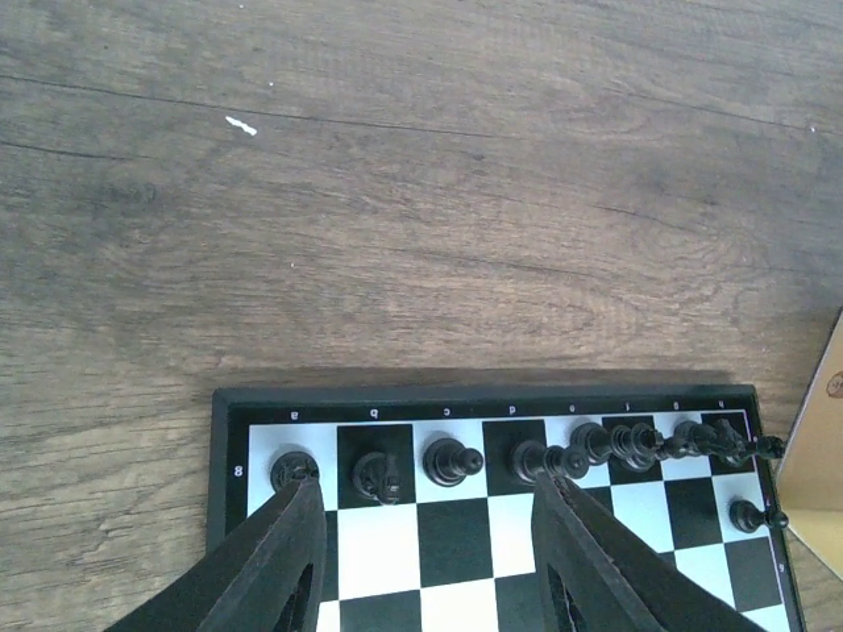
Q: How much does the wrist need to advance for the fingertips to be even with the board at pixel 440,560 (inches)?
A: 2.9 in from the fingertips.
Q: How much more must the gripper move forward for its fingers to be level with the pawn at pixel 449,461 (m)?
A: Close to 0.089 m.
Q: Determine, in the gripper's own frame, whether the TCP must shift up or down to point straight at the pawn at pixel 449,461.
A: Shift down.
